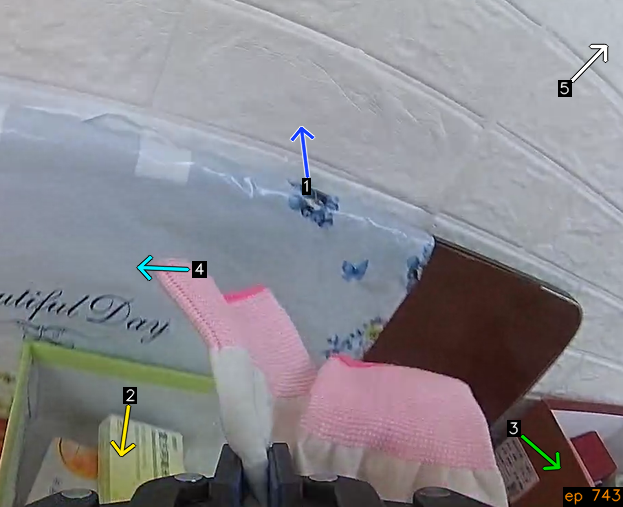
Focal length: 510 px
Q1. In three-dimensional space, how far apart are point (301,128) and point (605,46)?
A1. 22.8 centimeters

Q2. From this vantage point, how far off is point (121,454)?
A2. 32.3 centimeters

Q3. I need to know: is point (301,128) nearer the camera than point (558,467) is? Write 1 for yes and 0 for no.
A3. 1

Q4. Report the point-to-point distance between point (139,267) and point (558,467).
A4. 46.2 centimeters

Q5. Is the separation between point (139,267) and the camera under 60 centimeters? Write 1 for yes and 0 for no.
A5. 1

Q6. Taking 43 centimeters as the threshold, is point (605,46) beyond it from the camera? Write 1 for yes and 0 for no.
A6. 0

